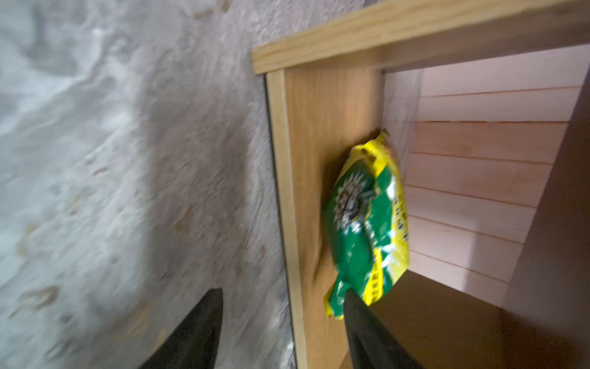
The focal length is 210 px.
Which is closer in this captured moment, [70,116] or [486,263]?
[70,116]

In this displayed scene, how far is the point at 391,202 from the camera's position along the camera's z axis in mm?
125

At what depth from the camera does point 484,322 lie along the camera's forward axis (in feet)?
0.86

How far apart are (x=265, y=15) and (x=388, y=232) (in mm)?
135

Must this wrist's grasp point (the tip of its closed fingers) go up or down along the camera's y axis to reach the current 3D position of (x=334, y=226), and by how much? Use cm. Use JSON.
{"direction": "up", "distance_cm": 2.3}

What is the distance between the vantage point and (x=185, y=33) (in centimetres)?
8.4

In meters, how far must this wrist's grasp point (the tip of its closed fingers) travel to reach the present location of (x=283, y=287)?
0.07

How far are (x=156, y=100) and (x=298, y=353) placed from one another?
0.21 m

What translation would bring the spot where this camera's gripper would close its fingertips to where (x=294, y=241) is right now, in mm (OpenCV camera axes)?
(6, -14, 42)

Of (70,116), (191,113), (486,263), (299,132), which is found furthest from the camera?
(486,263)

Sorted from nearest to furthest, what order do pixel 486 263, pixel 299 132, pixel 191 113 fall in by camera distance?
pixel 191 113 < pixel 299 132 < pixel 486 263

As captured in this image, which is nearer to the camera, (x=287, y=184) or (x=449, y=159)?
(x=287, y=184)

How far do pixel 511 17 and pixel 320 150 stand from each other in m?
0.09

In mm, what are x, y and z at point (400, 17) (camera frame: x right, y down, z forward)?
(39, -51, 68)

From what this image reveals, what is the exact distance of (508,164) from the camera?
0.40 metres

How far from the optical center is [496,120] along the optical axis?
0.41 metres

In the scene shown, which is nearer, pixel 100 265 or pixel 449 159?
pixel 100 265

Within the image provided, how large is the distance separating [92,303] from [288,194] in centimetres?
9.5

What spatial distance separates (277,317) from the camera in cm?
16.3

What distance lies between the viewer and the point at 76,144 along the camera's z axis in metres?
0.07

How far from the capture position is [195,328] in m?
0.07

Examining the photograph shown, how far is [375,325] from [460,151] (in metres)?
0.52

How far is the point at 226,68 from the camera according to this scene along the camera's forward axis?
0.10 meters

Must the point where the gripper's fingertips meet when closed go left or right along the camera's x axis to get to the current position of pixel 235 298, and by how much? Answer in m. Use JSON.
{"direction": "left", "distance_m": 0.031}

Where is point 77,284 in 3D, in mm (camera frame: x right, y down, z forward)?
(-72, 33, 72)

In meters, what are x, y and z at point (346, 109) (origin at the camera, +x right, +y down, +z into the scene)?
(0.046, -0.051, 0.153)

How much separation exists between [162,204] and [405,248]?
0.14m
